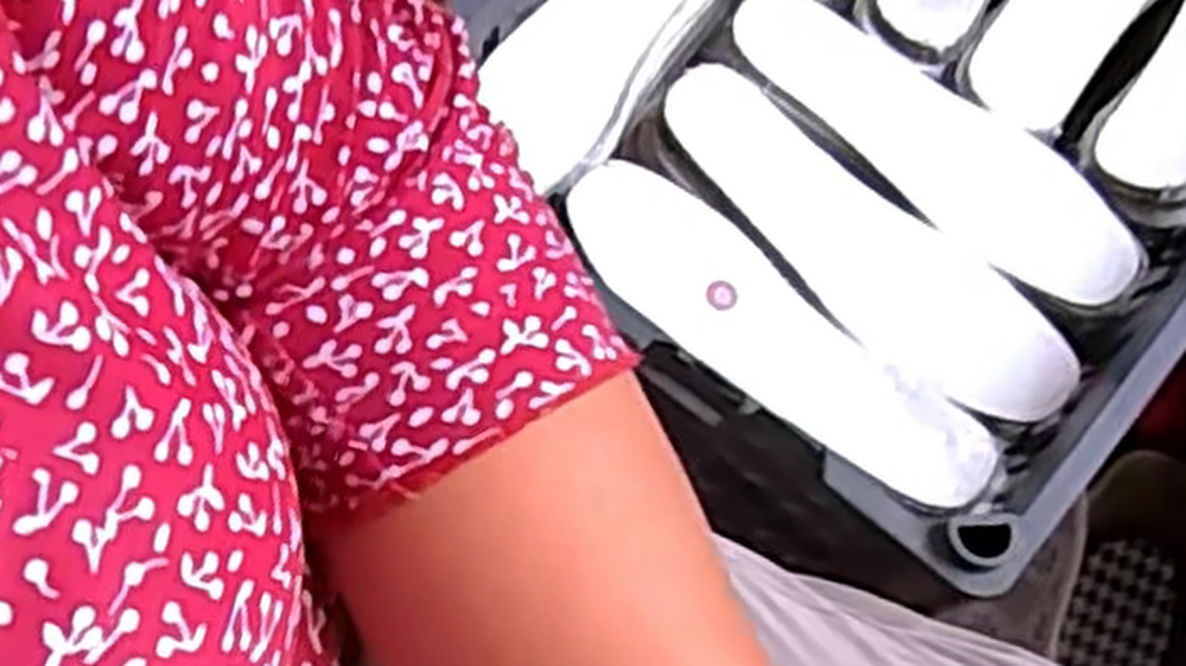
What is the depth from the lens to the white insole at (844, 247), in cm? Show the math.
Opposite edges: (664, 101), (1061, 411)
Physical size across the view ≈ 23.6 cm
Size in the image = √((1061 − 664)² + (411 − 101)²) = 504 px
Focal length ≈ 1350 px
Distance = focal length × physical size ÷ size in the image = 1350 × 23.6 ÷ 504 = 63.2 cm
